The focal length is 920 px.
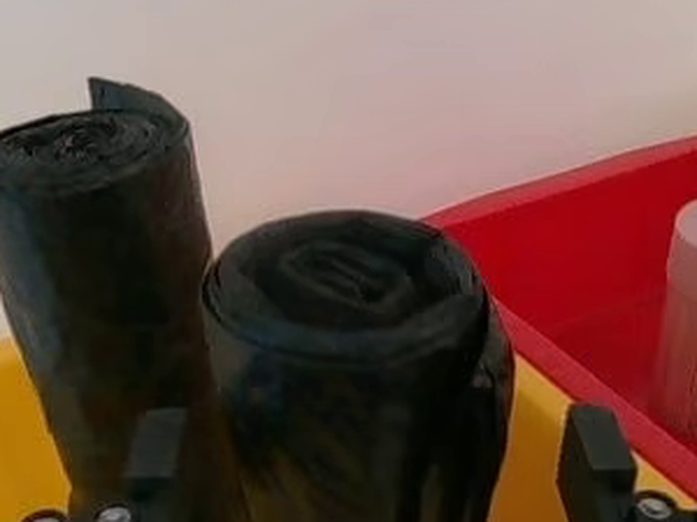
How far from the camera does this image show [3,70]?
0.335 metres

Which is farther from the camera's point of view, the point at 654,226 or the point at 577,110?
the point at 577,110

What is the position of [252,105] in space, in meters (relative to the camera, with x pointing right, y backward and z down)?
(-0.040, -0.386, -0.064)

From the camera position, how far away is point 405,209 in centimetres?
44.4

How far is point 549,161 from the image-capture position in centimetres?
48.1

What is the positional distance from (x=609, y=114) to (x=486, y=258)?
6.77 inches

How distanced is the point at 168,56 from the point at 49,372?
0.655ft

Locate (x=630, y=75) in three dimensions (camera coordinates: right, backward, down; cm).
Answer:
(14.9, -48.8, -9.8)

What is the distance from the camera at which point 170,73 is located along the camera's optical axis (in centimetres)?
36.6

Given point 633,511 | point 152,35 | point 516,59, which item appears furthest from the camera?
point 516,59

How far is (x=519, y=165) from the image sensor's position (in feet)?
1.551

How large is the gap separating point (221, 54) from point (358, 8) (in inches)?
2.50

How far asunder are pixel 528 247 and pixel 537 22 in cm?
13.2

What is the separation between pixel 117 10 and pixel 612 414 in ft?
0.833

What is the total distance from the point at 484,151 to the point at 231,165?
13.5cm

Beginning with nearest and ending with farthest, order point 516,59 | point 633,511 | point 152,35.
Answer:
1. point 633,511
2. point 152,35
3. point 516,59

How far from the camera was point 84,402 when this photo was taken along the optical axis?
0.193 m

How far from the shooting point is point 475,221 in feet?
1.174

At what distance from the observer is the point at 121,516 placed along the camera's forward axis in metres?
0.149

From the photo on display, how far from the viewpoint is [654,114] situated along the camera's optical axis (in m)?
0.509

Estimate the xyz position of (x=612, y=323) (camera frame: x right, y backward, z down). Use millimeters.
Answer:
(113, -390, 27)

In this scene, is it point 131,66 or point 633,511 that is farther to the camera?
point 131,66
